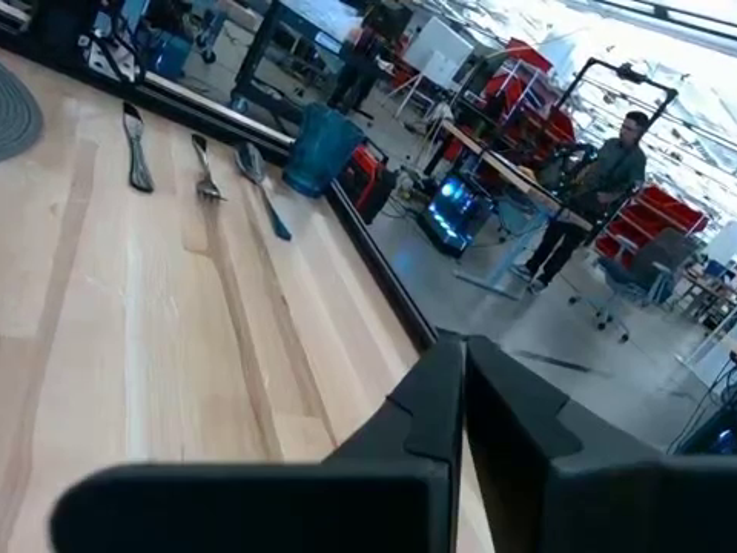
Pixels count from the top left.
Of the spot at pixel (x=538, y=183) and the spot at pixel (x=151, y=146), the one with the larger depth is the spot at pixel (x=538, y=183).
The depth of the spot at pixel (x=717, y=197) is 383 cm.
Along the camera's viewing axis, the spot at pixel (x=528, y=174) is 328 cm out.
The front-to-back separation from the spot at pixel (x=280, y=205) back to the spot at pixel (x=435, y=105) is 309 cm.
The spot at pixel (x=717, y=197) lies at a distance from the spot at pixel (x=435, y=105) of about 243 cm.
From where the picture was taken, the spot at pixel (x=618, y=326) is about 392 cm away.
